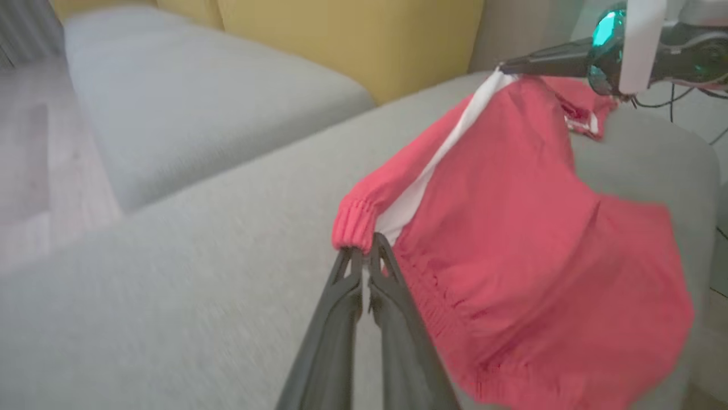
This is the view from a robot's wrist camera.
camera range to the spot at 282,262 = 25.0 cm
lens-to-spot at 275,88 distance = 61.9 cm
nearest pick (the spot at 161,355, the spot at 435,99) = the spot at 161,355
lens-to-spot at 184,167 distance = 46.0 cm
which nearer the spot at 242,181 or the spot at 337,58 = the spot at 242,181
